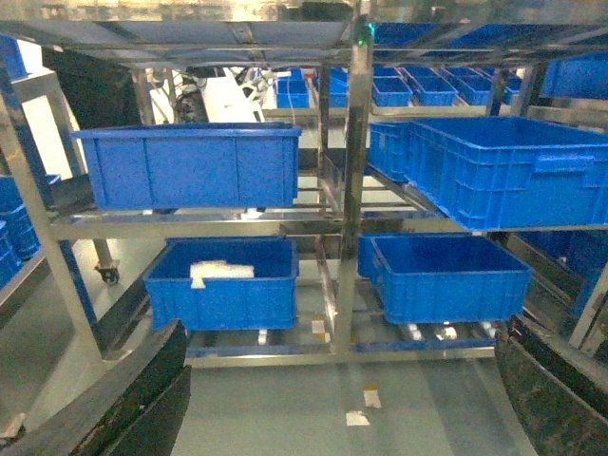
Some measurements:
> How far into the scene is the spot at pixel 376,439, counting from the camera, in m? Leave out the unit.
1.106
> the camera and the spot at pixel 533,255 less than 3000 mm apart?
Yep.
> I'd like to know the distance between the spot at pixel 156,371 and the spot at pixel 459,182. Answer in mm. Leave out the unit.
750
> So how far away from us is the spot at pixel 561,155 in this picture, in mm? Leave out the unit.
665
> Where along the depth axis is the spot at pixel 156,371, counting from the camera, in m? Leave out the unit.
0.081
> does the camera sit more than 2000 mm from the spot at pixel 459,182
Nope.
